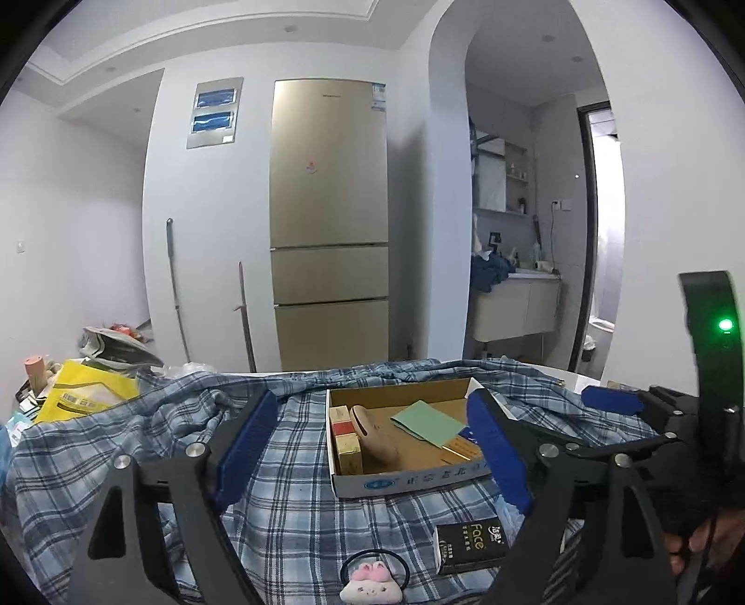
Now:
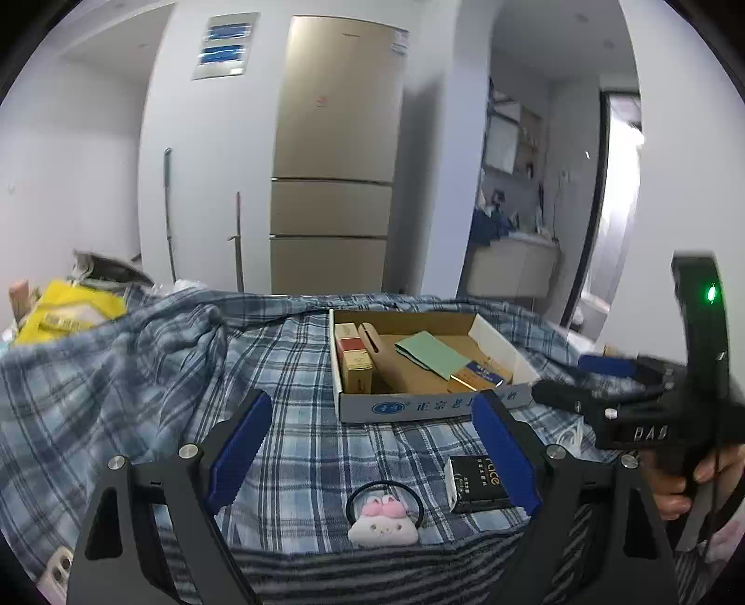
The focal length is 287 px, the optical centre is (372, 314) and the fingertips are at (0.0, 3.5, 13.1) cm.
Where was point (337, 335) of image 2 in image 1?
[331, 418]
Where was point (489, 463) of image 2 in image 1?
[474, 529]
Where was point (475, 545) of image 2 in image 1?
[460, 601]
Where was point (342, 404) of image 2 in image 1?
[335, 483]
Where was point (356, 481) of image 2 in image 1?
[350, 549]
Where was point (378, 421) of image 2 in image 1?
[372, 495]
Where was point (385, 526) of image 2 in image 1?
[371, 588]
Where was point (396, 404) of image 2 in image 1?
[386, 481]
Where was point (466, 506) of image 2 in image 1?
[451, 569]
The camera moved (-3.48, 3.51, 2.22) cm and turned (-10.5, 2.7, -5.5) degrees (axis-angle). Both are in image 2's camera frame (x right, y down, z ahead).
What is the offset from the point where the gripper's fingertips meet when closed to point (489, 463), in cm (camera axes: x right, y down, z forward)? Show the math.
Match in image 1: (474, 529)
Lens distortion: large, but it has little effect on this depth
Without the rotation = (474, 529) rotated by (10.5, -2.7, 5.5) degrees = (433, 461)
Disparity in x = 433 - 489 = -56 px
Pixels from centre = 433 - 372 = 61 px
Depth = (focal length * move right - pixels from centre * move ahead) / disparity = (287 * (-3.48) - 61 * 2.22) / (-56) = (-998.76 - 135.42) / (-56) = -1134.18 / (-56) = 20.3 cm
Right of the camera ~ 9.8 cm
Down from the camera ~ 12.6 cm
Offset = (right, down, depth) - fingertips = (9.8, 12.6, 20.3) - (0.0, 3.5, 13.1) = (9.8, 9.1, 7.2) cm
Between the fingers? no
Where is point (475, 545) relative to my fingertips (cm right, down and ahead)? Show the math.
Match in image 1: (460, 601)
Lens distortion: too large to triangulate
Estimated depth ~ 14.3 cm
Right of the camera ~ 7.3 cm
Down from the camera ~ 16.3 cm
Offset = (right, down, depth) - fingertips = (7.3, 16.3, 14.3) - (0.0, 3.5, 13.1) = (7.3, 12.8, 1.2) cm
Between the fingers? no
